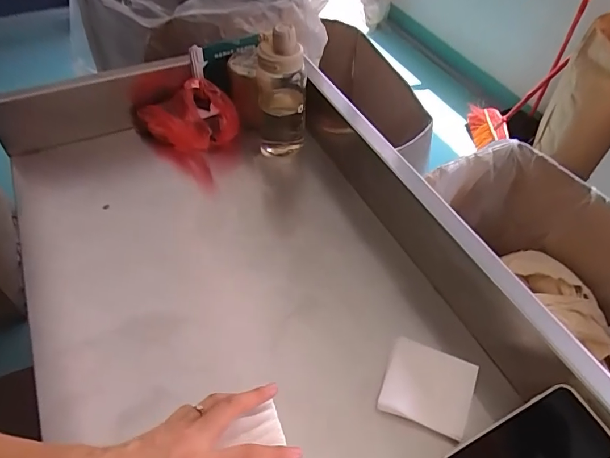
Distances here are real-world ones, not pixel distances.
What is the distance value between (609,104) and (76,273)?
174.3 centimetres

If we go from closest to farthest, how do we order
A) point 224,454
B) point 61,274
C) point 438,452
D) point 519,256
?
point 224,454 < point 438,452 < point 61,274 < point 519,256

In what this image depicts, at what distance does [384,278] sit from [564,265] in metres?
0.594

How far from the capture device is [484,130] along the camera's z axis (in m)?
2.105

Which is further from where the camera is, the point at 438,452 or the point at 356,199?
the point at 356,199

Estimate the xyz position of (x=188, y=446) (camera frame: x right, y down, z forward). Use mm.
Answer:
(-90, 169, 339)

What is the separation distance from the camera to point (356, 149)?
71.5 cm

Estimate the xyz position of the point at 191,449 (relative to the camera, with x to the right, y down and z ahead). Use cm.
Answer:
(-8.8, 17.1, 33.7)

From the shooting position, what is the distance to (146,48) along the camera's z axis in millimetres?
842

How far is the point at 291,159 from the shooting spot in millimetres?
740

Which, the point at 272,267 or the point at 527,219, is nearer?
the point at 272,267

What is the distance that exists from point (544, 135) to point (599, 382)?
63.40 inches

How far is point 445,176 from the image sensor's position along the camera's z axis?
86.6 centimetres

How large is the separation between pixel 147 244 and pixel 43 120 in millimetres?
286

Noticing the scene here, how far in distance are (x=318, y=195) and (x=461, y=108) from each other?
1803 millimetres

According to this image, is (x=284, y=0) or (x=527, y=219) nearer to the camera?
(x=284, y=0)

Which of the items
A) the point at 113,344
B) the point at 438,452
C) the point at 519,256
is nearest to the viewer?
the point at 438,452

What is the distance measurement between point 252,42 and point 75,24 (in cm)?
133.0

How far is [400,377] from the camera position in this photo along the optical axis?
0.503 m

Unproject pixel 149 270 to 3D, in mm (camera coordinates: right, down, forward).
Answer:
(-221, 59, 620)

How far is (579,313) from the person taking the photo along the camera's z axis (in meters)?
0.864

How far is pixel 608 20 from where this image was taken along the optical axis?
1.514 meters

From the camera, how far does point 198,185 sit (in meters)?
0.791
